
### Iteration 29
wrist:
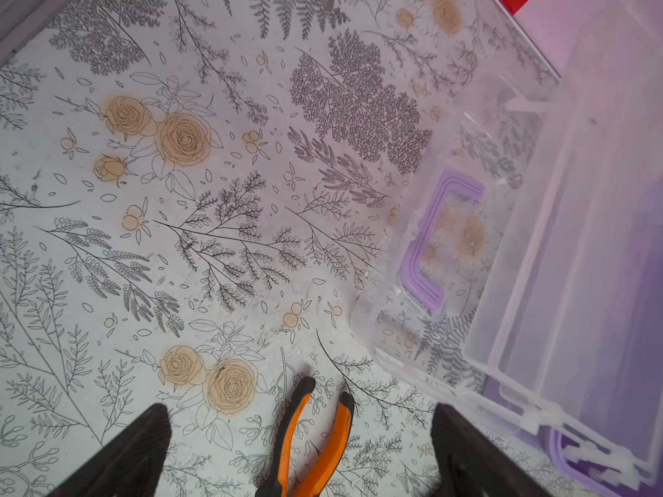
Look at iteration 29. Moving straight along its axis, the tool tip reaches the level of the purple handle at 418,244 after 18.7 cm.

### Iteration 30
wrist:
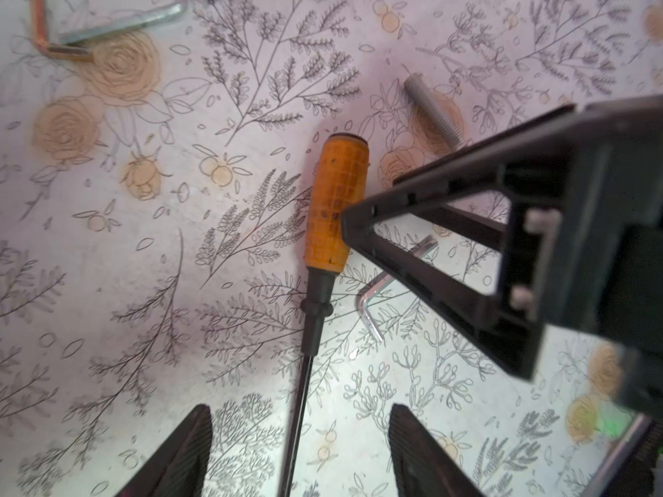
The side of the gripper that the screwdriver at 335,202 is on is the right.
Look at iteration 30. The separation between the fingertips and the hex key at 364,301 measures 7.8 cm.
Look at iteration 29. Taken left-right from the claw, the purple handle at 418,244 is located 11.7 cm right.
